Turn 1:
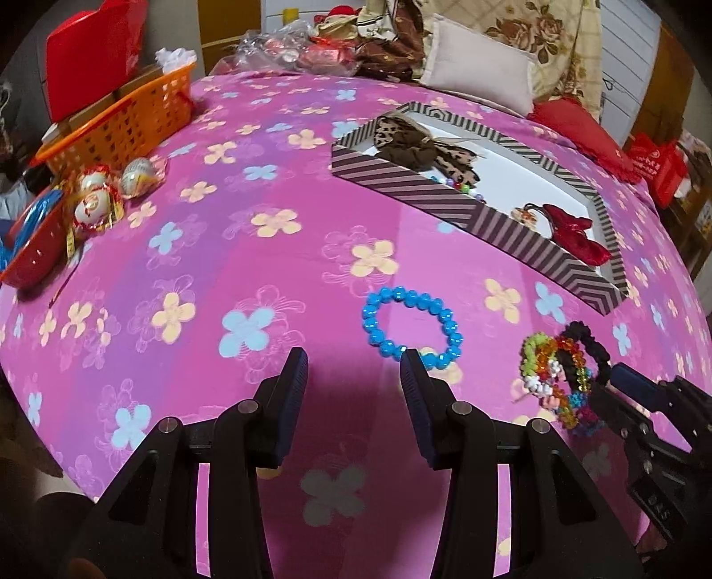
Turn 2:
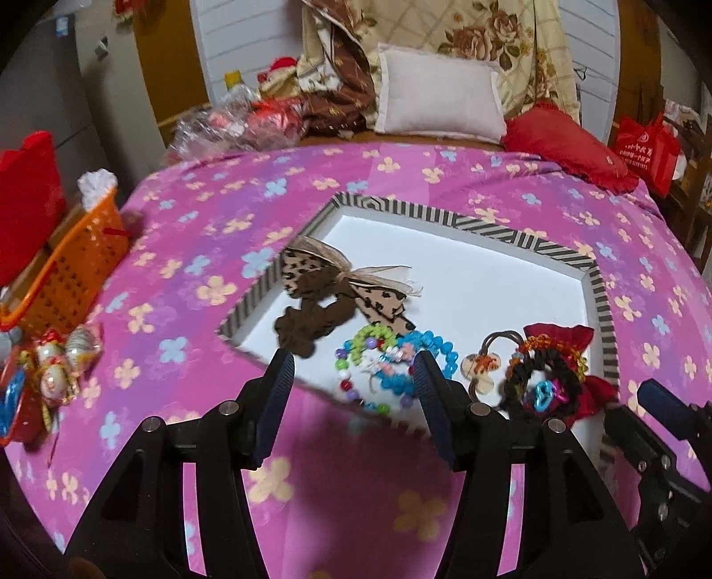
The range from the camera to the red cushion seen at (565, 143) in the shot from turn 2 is 46 centimetres.
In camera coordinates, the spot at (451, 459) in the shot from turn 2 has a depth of 6 centimetres.
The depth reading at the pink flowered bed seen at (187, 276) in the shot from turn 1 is 19 centimetres.
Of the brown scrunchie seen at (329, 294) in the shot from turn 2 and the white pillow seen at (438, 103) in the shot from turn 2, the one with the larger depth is the white pillow.
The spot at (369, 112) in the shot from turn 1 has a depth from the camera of 39 centimetres.
